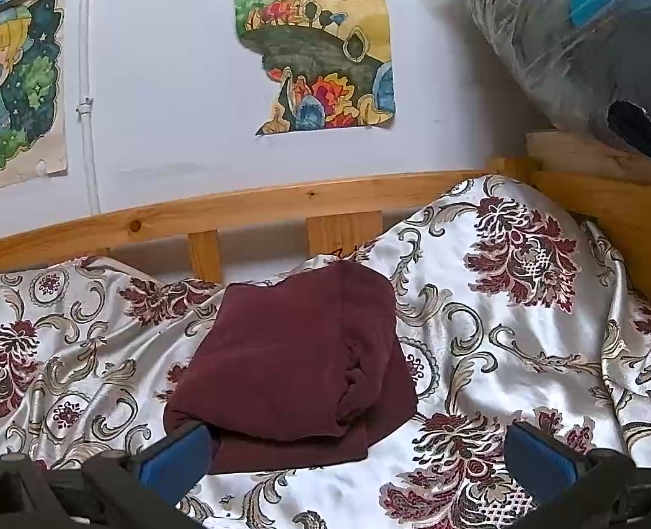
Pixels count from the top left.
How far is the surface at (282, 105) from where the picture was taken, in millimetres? About 739 millimetres
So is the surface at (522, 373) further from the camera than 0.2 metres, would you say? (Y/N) Y
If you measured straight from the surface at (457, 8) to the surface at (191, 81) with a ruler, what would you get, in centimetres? About 48.5 centimetres
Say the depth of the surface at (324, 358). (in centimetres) About 39.2 centimetres
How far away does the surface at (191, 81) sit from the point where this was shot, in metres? About 0.715 metres
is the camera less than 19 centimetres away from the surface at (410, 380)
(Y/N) N
